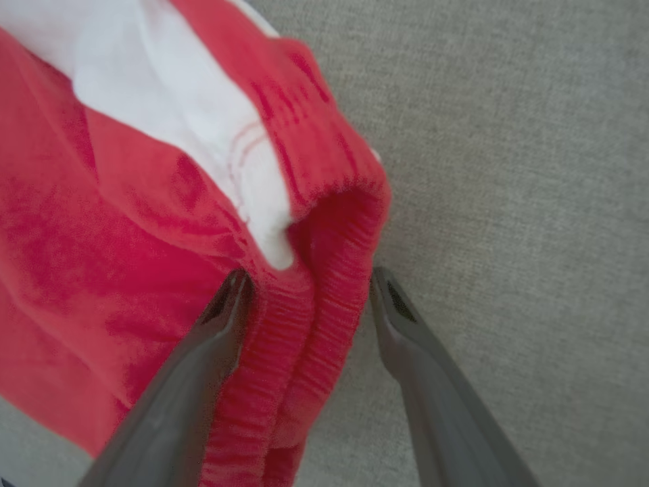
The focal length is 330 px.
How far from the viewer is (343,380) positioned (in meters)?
0.098

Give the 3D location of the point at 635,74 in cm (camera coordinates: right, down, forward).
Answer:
(8.2, -4.5, 8.5)

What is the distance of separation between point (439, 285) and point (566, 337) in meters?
0.035

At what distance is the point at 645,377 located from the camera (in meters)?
0.084

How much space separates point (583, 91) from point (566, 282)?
0.051m

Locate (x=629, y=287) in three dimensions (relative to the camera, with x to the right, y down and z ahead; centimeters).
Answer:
(7.9, 1.1, 8.4)

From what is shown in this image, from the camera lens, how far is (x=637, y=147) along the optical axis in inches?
3.32

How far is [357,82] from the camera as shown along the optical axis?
97mm

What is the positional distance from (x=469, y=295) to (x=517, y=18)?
0.078m

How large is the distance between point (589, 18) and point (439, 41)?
0.133ft

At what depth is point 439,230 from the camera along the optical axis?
0.302ft

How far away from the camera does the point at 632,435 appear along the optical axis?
8.5cm

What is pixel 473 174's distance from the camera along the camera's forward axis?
0.091 m

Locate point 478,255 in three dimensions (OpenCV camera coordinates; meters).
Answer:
(0.041, 0.003, 0.090)

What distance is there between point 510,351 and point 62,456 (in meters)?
0.167

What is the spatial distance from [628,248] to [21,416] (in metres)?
0.217

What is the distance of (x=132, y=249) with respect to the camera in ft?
0.349

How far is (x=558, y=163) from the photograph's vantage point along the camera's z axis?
0.286 ft
